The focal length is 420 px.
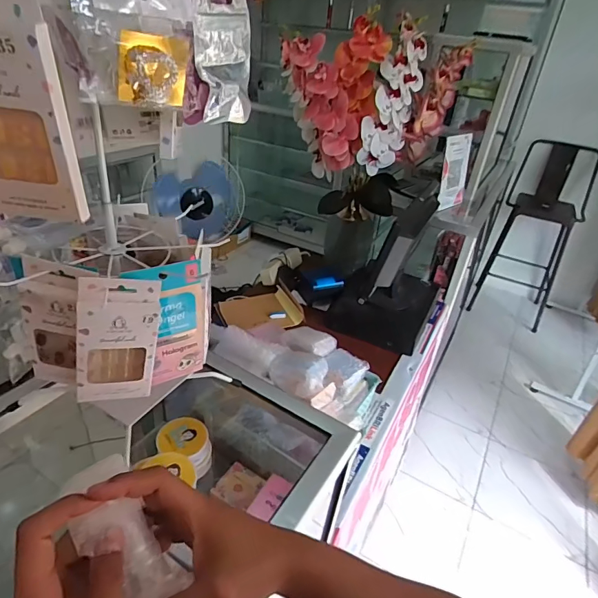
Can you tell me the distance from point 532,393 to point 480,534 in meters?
0.832

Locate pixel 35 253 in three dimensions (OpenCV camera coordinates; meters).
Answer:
(-0.229, -0.039, 0.364)

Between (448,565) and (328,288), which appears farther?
(448,565)

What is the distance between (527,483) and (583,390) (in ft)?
2.530

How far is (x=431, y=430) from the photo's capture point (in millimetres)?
1806

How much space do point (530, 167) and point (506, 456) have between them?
1.626m

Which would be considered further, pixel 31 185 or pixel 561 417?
pixel 561 417

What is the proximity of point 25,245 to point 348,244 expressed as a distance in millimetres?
994

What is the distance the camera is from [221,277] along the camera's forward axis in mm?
2732

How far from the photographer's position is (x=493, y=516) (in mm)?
1570

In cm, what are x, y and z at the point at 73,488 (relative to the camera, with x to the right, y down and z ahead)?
(-15.8, 13.3, 29.4)

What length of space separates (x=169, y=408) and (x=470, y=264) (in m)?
2.242

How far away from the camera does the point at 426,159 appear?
152.5 cm

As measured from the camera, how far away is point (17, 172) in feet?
0.914

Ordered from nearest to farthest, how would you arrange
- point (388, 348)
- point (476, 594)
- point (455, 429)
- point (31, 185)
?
point (31, 185), point (388, 348), point (476, 594), point (455, 429)

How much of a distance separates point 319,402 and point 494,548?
4.239ft

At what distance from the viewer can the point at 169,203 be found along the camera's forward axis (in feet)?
5.111

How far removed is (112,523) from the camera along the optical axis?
294 mm

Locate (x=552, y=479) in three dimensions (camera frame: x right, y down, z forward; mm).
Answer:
(1032, 732, 1704)

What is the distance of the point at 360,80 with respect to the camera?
955 millimetres

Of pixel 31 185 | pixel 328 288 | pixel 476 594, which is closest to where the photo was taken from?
pixel 31 185

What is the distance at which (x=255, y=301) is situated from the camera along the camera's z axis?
3.780 ft

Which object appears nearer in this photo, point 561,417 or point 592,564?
point 592,564
